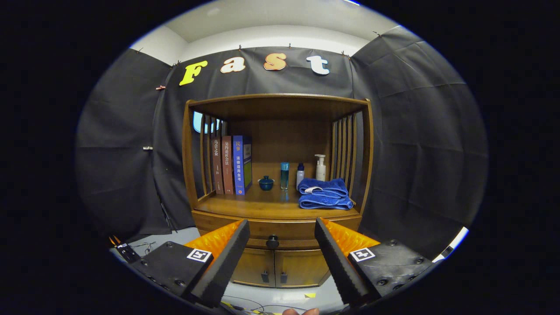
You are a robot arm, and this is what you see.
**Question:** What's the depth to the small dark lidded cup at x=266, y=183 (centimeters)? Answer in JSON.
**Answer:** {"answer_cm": 60}

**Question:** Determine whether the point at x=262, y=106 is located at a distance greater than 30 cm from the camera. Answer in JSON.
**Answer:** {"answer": true}

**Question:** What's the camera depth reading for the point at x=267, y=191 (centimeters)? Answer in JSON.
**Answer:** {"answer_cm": 61}

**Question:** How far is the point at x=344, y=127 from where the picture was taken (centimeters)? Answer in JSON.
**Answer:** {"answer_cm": 52}

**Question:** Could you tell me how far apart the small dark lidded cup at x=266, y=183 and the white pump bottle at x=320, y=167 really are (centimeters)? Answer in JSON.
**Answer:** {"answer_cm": 25}

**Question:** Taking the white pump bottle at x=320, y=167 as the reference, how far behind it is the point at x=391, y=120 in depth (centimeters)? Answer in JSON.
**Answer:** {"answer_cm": 10}

